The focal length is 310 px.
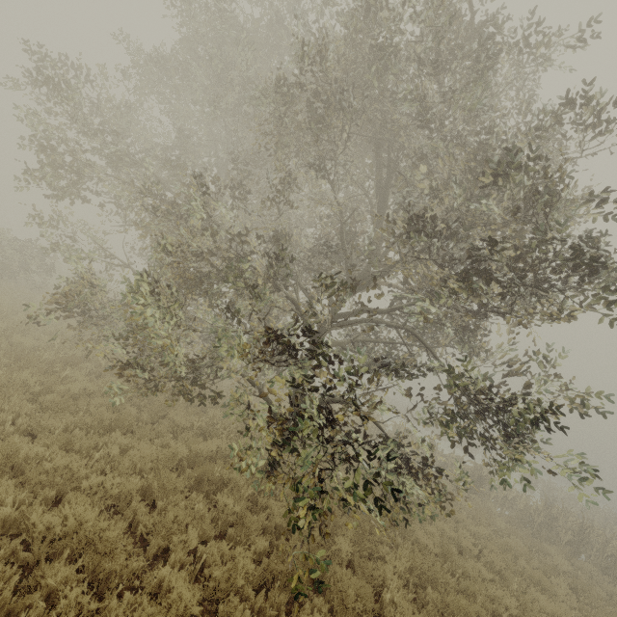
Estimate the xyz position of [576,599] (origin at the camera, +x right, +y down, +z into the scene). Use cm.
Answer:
(809, 879, 933)

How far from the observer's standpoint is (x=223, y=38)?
10.8m

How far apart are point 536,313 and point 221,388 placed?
12.2 metres

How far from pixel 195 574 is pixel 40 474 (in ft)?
9.65

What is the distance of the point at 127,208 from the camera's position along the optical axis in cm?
1116

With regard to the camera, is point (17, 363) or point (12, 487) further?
point (17, 363)

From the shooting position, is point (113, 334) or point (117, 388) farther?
point (113, 334)

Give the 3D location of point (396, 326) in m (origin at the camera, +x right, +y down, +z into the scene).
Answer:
(2.08, 0.42, 7.28)

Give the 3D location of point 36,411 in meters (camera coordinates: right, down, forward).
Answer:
(-5.73, 2.16, 6.49)

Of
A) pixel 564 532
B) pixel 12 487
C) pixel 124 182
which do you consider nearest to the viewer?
pixel 12 487

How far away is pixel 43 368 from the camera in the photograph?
26.7 ft

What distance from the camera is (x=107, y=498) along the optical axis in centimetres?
532

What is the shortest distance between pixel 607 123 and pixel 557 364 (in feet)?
13.0

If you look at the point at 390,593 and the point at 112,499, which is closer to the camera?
the point at 112,499

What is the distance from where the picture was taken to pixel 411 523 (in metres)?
9.23

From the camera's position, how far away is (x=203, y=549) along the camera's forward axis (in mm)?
5012

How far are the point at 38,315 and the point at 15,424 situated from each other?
3.22 meters

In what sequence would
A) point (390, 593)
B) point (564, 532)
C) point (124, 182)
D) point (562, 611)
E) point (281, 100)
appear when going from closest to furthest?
1. point (390, 593)
2. point (281, 100)
3. point (562, 611)
4. point (124, 182)
5. point (564, 532)

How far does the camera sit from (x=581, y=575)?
11.0m

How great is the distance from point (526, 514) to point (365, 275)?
15.3 m

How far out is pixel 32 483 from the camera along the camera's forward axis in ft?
15.0

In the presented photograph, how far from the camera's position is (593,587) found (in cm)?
964

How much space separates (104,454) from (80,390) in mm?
2484
